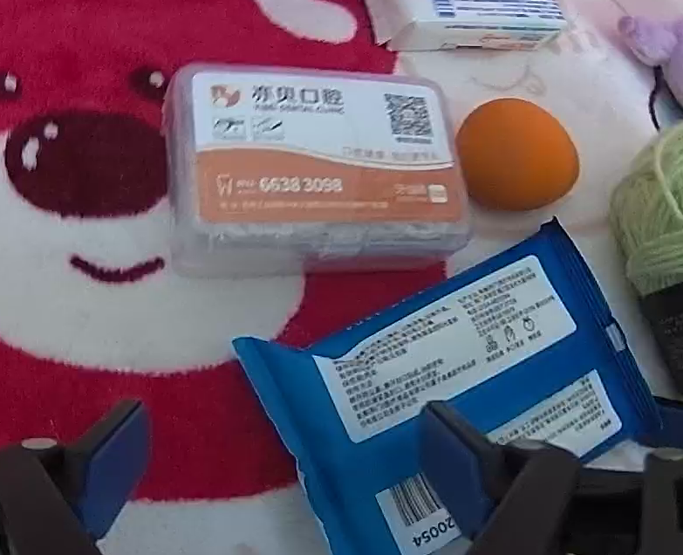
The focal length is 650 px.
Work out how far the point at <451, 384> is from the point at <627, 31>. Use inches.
About 7.8 inches, straight-line.
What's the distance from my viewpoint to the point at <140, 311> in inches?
Close to 7.3 inches.
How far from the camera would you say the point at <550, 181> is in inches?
It's about 8.6 inches away.
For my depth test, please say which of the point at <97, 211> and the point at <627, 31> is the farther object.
The point at <627, 31> is the more distant one.
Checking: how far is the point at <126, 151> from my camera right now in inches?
Its depth is about 7.8 inches.
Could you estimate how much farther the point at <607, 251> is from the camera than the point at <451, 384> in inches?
Roughly 2.2 inches farther from the camera.
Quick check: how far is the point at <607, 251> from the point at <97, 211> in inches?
Estimated: 7.4 inches.
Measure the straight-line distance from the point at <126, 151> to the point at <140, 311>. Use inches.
2.1 inches or so.
